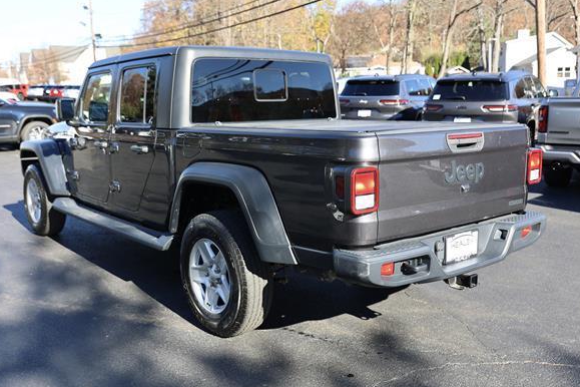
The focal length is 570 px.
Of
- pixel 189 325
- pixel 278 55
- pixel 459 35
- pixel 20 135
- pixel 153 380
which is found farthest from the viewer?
pixel 459 35

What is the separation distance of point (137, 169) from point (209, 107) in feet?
2.66

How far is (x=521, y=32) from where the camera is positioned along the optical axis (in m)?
50.6

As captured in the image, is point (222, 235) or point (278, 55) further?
point (278, 55)

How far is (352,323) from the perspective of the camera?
4133mm

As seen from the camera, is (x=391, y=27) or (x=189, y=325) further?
(x=391, y=27)

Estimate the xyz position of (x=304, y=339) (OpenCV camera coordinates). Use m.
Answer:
(0.09, 0.98, 3.86)

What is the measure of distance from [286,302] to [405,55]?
29871mm

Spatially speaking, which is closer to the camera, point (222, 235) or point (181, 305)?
point (222, 235)

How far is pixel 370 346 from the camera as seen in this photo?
3.74 metres

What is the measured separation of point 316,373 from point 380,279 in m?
0.73

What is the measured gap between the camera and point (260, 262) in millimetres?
3658

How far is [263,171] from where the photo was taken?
11.4 feet

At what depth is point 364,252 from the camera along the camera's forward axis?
123 inches

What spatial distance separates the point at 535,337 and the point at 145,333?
2.63 m

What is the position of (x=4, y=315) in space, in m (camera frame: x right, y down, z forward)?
(-2.15, 0.92, 4.31)

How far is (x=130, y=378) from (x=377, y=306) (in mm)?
1953

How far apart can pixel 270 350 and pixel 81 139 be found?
304cm

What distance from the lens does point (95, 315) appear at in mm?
4294

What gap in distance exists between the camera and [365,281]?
307 centimetres

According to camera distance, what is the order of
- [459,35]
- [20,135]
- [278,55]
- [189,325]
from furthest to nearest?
[459,35] > [20,135] > [278,55] > [189,325]

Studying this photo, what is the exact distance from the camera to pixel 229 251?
3617mm

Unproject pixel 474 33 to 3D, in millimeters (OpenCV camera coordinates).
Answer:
(18948, -16428, 59066)
